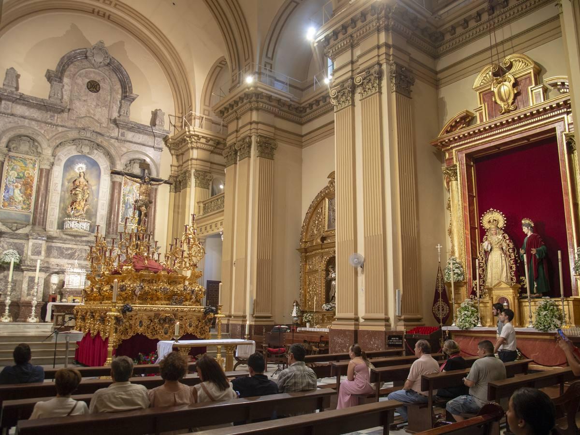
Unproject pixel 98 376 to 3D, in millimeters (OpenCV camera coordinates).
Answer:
(-2571, 2142, 6208)

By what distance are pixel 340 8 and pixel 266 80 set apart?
14.4 ft

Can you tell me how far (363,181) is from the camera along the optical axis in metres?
11.0

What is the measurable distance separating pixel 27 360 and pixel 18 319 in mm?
14037

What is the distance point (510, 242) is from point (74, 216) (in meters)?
16.2

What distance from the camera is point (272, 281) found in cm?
1506

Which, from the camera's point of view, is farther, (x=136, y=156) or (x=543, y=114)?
(x=136, y=156)

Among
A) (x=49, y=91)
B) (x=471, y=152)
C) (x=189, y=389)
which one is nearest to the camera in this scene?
(x=189, y=389)

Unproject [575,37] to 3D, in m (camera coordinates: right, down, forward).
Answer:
(4.39, -2.76, 7.13)

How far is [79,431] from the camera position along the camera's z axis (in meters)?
2.91

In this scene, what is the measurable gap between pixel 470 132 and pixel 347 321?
17.3ft

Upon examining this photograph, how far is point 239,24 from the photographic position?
1671 centimetres

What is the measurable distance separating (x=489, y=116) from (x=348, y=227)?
13.6ft

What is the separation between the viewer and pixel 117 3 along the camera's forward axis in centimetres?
1972

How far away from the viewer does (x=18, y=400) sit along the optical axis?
3.75 meters

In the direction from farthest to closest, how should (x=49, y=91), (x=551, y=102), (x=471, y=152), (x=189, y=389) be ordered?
1. (x=49, y=91)
2. (x=471, y=152)
3. (x=551, y=102)
4. (x=189, y=389)

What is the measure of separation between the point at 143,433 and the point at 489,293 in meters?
8.64

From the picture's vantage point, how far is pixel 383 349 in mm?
9649

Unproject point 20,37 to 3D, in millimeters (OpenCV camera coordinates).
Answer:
(-10819, -7195, 18486)

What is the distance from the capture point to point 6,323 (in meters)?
15.8

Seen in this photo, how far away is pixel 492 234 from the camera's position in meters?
10.4

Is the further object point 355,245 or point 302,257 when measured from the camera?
point 302,257
